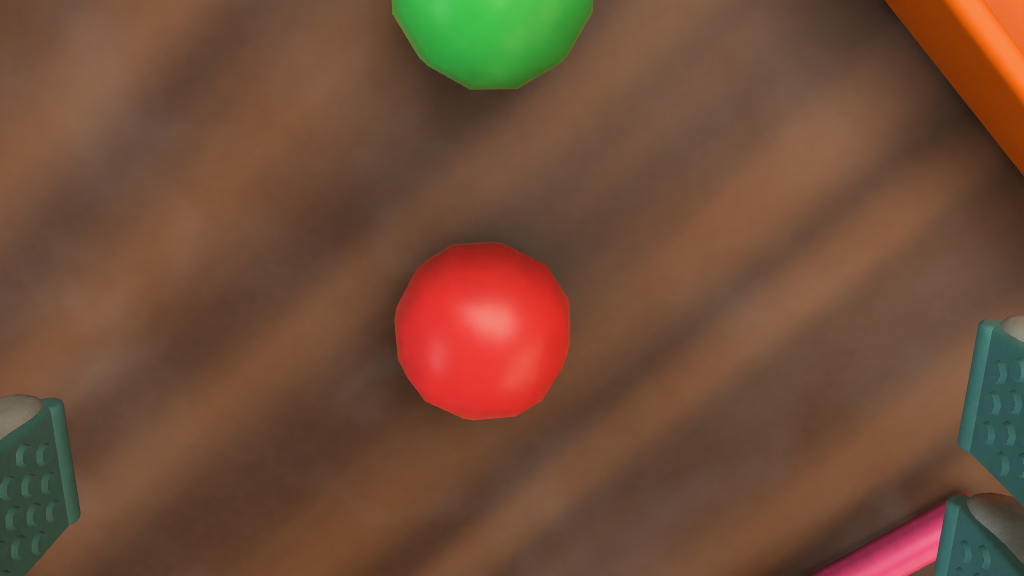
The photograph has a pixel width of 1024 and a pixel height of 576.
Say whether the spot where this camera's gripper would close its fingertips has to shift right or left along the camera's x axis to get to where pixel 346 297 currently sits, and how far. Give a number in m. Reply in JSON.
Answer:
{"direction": "left", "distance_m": 0.034}

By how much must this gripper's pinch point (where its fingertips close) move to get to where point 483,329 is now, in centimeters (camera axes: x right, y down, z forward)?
(-0.5, -1.7, 3.4)

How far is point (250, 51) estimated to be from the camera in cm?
17.3

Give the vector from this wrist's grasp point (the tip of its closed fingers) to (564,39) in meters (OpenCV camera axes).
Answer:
(0.009, -0.064, 0.021)

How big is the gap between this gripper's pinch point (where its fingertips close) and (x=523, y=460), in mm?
83

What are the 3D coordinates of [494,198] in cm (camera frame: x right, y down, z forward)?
(-0.4, -1.8, 18.7)

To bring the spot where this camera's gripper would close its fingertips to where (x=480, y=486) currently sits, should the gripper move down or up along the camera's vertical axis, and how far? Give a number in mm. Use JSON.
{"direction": "down", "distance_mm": 21}

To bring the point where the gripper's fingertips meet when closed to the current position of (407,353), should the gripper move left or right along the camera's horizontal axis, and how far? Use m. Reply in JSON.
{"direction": "left", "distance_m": 0.019}

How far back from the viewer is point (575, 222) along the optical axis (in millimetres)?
190

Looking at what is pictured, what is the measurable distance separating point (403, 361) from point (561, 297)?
0.032 m

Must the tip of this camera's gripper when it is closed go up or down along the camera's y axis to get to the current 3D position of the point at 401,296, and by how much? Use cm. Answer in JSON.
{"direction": "up", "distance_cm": 2.2}

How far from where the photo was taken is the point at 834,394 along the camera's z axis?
210mm

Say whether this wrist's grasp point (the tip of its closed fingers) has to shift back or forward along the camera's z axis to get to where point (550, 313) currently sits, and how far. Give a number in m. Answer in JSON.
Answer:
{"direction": "forward", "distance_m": 0.039}

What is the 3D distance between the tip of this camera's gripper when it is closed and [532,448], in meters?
0.082

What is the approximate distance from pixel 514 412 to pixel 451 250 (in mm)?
32

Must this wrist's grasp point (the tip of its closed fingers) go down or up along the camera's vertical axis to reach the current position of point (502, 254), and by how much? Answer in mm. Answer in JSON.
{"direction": "up", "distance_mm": 30}

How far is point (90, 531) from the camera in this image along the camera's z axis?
209 millimetres

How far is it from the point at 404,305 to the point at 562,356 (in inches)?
1.21

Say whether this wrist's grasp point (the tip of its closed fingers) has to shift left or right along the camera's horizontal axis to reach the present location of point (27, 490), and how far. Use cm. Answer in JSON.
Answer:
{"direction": "left", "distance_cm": 6.0}

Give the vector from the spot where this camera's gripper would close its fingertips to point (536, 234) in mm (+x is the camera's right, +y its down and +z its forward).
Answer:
(5, -35, 62)
